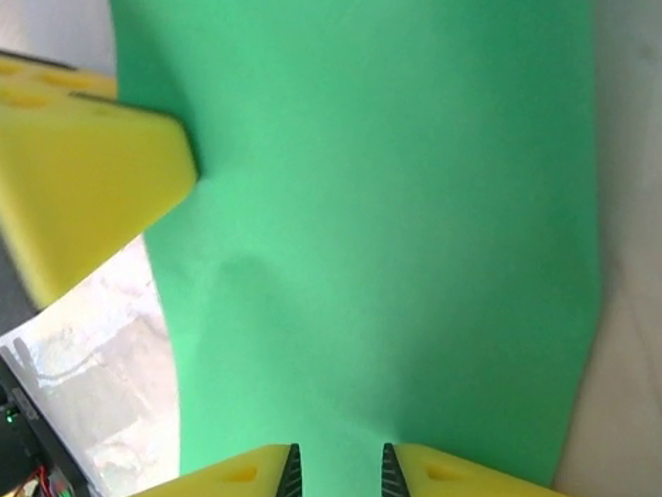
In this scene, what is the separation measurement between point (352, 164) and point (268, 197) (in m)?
0.023

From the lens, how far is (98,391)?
0.260 m

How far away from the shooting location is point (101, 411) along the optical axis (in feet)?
0.883

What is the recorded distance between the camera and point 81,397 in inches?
11.48

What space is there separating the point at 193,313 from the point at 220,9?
2.75 inches

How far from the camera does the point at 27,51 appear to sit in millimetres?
173

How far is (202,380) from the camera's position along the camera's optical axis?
0.139 metres

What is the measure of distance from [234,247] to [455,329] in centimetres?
5.3

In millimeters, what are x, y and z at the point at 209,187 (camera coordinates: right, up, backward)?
(-25, 13, -117)

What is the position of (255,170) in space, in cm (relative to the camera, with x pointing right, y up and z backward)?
(-1.4, 1.4, -10.2)

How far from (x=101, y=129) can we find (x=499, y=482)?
0.084 meters

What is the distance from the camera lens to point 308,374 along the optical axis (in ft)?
0.353

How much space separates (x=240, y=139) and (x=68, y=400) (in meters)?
0.281

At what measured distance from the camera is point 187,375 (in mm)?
145

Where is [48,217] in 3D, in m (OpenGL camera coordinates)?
(-0.047, 0.005, -0.093)

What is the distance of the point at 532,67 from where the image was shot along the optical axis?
2.35 inches

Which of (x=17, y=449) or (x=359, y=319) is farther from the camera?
(x=17, y=449)

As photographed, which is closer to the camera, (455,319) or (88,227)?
(455,319)

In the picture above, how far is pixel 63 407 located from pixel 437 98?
0.353 meters

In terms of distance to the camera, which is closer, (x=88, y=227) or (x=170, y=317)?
(x=88, y=227)

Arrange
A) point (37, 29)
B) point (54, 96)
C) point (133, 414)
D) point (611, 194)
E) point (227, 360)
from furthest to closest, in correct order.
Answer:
point (133, 414) > point (37, 29) > point (227, 360) > point (54, 96) > point (611, 194)

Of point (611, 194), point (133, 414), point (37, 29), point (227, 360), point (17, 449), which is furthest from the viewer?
point (17, 449)

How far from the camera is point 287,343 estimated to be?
0.360 feet
